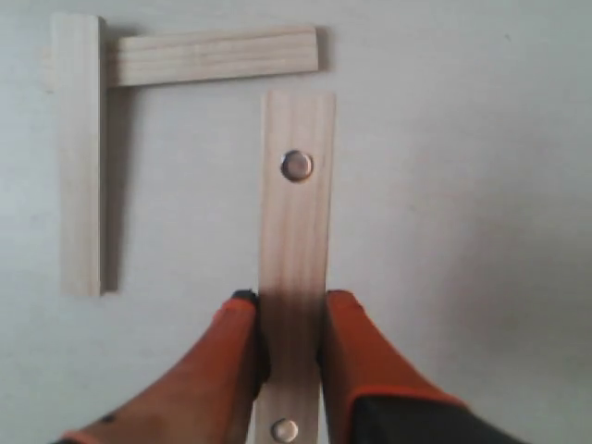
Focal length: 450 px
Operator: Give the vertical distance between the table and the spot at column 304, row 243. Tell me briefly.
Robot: Its height is 91 millimetres.
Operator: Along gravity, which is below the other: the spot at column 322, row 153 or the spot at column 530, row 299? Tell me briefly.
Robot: It's the spot at column 530, row 299.
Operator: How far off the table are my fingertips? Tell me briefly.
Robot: The drop is 74 millimetres.
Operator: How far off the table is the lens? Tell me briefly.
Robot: The camera is at 192 millimetres.
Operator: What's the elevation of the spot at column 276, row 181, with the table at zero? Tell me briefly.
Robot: Its height is 93 millimetres.
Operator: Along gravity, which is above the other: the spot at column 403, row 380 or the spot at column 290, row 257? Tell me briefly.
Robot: It's the spot at column 403, row 380.
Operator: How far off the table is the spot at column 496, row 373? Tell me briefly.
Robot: Its height is 0 millimetres.
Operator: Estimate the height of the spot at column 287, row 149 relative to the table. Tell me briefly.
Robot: Its height is 93 millimetres.
